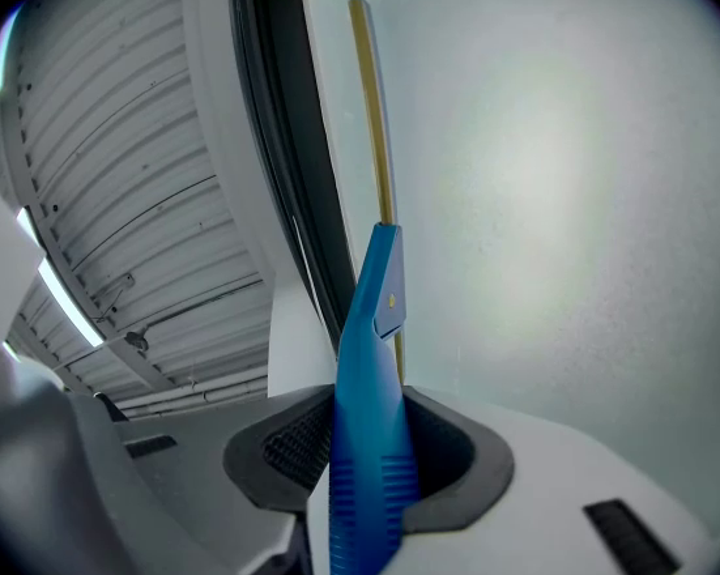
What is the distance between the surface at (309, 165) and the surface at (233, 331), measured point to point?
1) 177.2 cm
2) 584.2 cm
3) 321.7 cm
1)
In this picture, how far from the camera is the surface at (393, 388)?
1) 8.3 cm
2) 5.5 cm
1)
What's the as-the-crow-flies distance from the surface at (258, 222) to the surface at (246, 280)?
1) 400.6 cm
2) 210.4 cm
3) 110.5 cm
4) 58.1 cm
4)
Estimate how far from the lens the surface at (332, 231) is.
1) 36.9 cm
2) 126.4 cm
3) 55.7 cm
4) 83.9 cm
1)
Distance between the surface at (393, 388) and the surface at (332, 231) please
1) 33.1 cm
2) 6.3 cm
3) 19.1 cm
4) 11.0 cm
1)
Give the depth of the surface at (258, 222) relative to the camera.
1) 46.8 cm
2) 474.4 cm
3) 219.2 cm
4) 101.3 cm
4)
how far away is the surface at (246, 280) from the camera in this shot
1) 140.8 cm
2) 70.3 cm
1)
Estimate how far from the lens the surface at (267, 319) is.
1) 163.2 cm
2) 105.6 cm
1)
